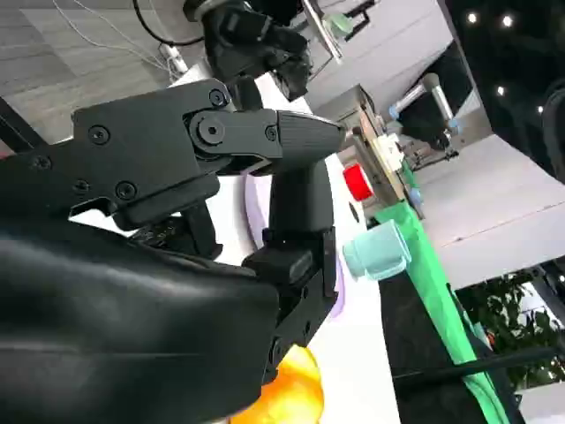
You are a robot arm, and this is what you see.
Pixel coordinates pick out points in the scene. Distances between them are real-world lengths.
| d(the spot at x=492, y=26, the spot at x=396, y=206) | 8.8ft |
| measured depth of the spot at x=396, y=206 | 4.0ft |
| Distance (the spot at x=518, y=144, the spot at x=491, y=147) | 3.4ft |
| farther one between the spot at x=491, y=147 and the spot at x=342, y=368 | The spot at x=491, y=147 |
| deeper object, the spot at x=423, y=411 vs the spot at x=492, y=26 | The spot at x=492, y=26 |
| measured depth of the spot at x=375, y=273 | 1.8ft |
